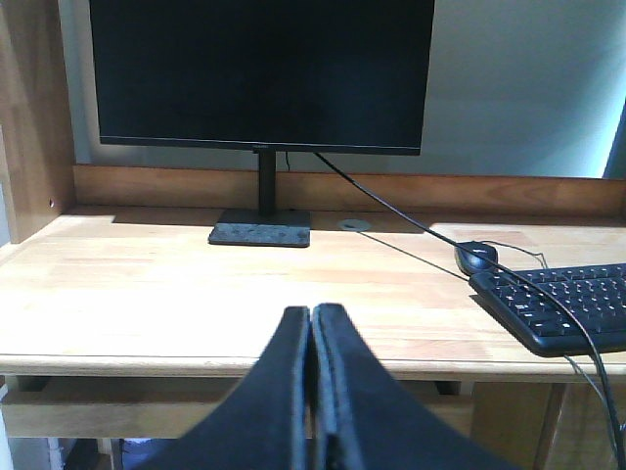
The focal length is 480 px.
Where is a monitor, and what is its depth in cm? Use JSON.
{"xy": [259, 73], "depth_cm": 77.3}
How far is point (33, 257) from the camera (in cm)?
73.0
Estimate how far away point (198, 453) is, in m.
0.060
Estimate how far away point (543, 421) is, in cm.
59.4
